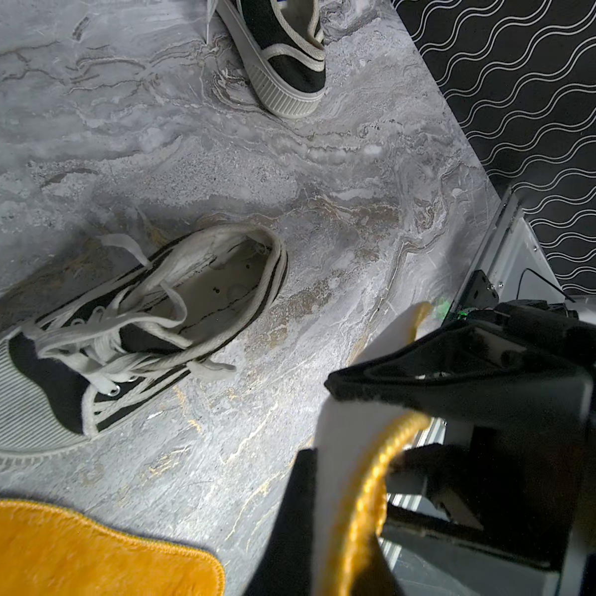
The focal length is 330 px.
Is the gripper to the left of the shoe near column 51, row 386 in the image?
no

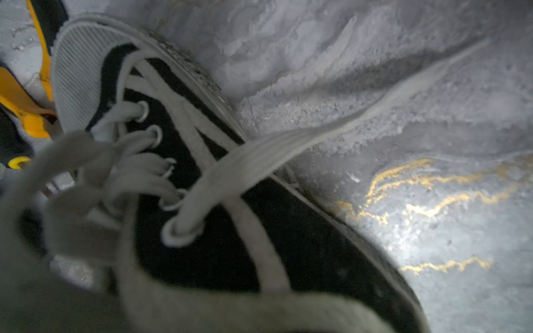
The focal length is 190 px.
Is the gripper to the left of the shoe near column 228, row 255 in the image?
no

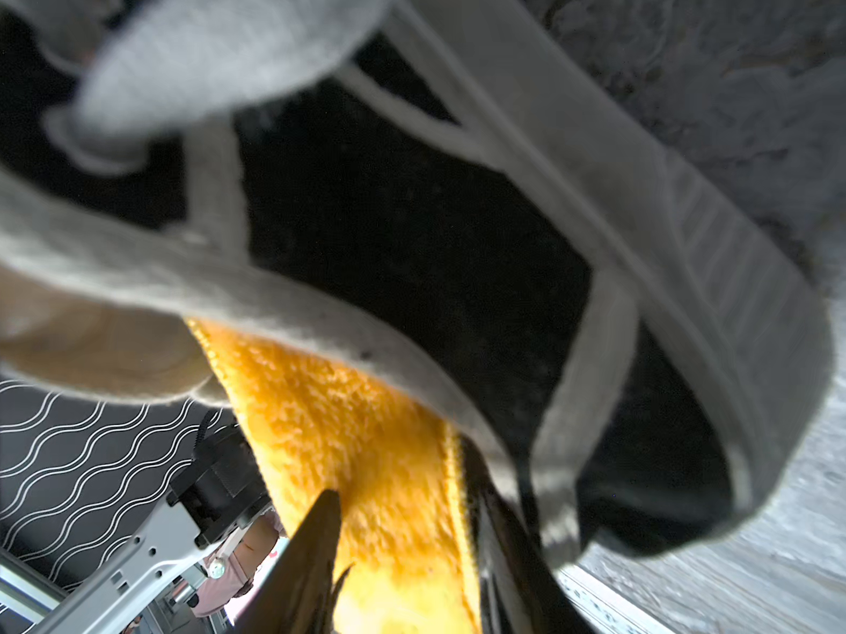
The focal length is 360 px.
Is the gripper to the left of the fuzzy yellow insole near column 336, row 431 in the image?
no

